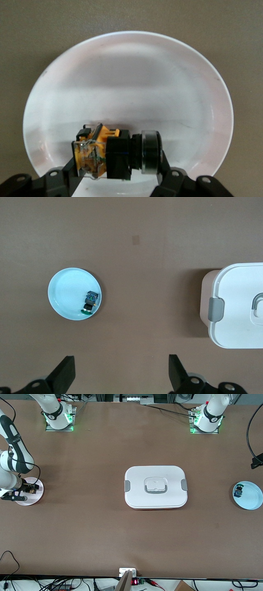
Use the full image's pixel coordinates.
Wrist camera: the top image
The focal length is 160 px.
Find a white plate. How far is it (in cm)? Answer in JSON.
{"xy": [131, 82], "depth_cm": 13.8}
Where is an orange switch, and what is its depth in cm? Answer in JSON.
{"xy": [117, 152], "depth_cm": 10.7}
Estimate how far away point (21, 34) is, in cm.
12.1
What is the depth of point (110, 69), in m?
0.134
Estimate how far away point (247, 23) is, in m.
0.131
